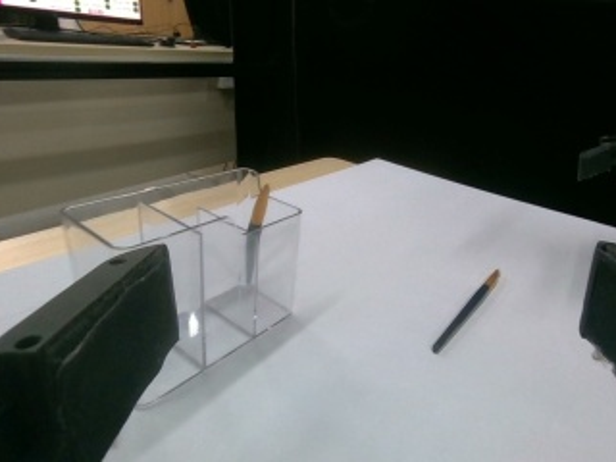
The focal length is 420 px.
How far into the scene is the spot at x=212, y=324, counting from the camera? I need it in inches.
10 inches

which one is more distant the spot at x=489, y=376 or the spot at x=31, y=137
The spot at x=31, y=137

What depth would a depth sensor at the camera report for the spot at x=555, y=262? I need it in inches.
17 inches

Can you measure the spot at x=116, y=145 to the spot at x=31, y=137? I need it in inches.
10 inches

Tell me how far into the scene the spot at x=370, y=164 sits, measured from the camera. I need it in inches.
28 inches

Ranking the spot at x=116, y=145 and the spot at x=201, y=129 by distance from the camera, which comes out farther?
The spot at x=201, y=129

Distance of the spot at x=555, y=262 relative to the spot at x=370, y=164? I need it in inches.
14 inches

I want to know how far the spot at x=489, y=376 is from the spot at x=212, y=324. I need it in inches.
7 inches

